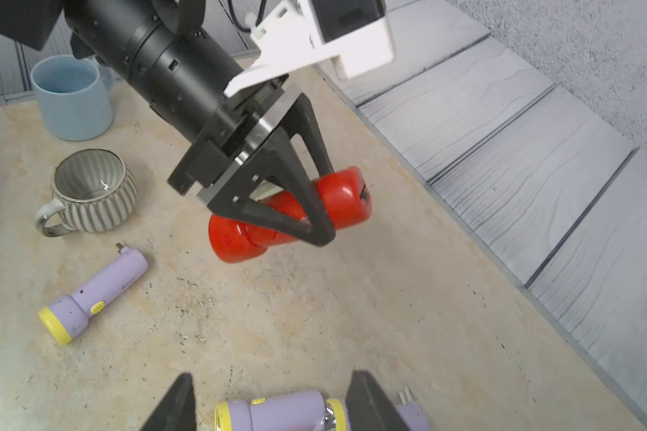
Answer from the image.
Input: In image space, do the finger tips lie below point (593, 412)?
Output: No.
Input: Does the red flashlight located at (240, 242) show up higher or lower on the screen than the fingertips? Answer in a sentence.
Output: In the photo, the red flashlight located at (240, 242) appears higher than the fingertips.
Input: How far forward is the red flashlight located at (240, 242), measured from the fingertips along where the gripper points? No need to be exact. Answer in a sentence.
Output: The red flashlight located at (240, 242) lies ahead of the gripper tips, along the gripper axis, by 15 cm.
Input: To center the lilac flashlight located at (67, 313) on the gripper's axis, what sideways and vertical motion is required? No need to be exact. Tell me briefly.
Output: You'd move 23 cm to the left and 19 cm down.
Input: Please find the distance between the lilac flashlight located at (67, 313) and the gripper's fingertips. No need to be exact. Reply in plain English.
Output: Distance from the fingertips to the lilac flashlight located at (67, 313): 36 cm.
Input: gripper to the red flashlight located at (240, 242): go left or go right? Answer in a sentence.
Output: From the hand's current position, the red flashlight located at (240, 242) is to the left.
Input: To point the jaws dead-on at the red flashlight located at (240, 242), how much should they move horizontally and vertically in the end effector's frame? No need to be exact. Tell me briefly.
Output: Move 3 cm to the left and 6 cm down.
